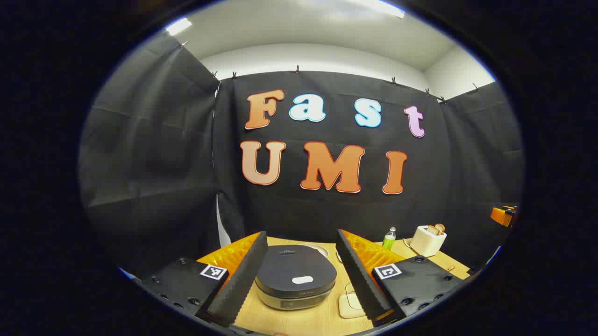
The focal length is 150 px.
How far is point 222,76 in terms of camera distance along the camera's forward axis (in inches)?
38.00

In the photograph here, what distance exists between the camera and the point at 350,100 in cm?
82.8

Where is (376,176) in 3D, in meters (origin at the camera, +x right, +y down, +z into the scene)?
(0.440, 0.045, 0.793)

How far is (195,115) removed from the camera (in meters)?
0.74

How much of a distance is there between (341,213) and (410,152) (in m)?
0.62

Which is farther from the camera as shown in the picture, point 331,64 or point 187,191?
point 331,64

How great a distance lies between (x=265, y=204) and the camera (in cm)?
91.1

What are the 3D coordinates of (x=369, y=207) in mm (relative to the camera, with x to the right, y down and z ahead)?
(409, 253, 795)

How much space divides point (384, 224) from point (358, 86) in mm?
1041

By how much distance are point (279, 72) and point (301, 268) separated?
51.48 inches

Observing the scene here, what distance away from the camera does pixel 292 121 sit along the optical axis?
0.89 metres

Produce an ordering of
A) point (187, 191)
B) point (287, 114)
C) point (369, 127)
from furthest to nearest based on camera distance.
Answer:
1. point (287, 114)
2. point (369, 127)
3. point (187, 191)

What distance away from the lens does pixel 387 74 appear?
85.4cm

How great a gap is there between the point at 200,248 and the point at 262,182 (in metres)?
0.70

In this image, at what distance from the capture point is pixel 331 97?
84.8 centimetres

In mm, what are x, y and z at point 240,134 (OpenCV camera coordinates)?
(-419, -282, 952)

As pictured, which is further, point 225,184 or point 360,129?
point 225,184

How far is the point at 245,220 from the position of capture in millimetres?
994

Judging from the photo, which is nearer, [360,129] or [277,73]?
[360,129]

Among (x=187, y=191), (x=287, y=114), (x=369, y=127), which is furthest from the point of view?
(x=287, y=114)

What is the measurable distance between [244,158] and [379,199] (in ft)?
2.96

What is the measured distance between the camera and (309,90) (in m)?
0.87

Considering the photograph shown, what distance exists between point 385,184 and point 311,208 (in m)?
0.47
